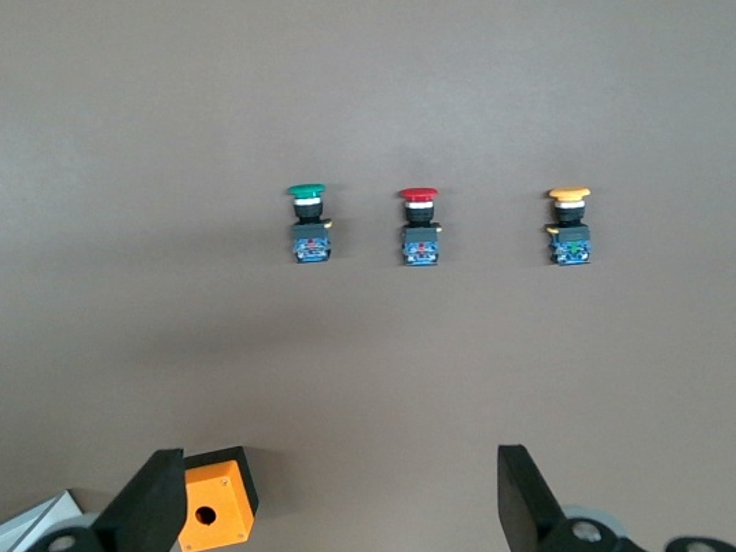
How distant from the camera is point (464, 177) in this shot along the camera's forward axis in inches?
21.61

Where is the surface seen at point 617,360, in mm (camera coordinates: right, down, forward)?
(278, 94, 588)

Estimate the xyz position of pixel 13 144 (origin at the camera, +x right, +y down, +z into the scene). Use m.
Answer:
(-0.366, -0.135, 0.546)

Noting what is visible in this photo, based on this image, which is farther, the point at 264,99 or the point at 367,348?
the point at 367,348

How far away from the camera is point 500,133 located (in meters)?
0.539

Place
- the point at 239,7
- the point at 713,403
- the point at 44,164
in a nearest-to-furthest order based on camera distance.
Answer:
the point at 239,7 < the point at 44,164 < the point at 713,403

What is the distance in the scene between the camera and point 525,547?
12.3 centimetres

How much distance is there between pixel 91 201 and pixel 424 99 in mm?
363

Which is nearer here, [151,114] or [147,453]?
[151,114]

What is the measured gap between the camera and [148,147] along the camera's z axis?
1.789ft

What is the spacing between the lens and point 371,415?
60.3cm

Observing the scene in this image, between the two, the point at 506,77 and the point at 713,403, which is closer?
the point at 506,77

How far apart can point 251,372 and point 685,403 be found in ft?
1.613

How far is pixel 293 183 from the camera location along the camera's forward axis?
55.2 cm

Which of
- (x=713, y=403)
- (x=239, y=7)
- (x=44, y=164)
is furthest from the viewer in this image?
(x=713, y=403)

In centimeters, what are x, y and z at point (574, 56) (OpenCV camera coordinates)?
(20.8, -22.0, 52.3)

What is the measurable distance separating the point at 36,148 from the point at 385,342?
0.417m

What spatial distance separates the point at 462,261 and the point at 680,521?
415 mm

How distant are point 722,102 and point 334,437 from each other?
1.794ft

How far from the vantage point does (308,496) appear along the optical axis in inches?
24.53

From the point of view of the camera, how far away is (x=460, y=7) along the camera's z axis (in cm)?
51.4

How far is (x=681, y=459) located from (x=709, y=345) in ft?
0.459

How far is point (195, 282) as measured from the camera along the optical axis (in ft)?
1.881
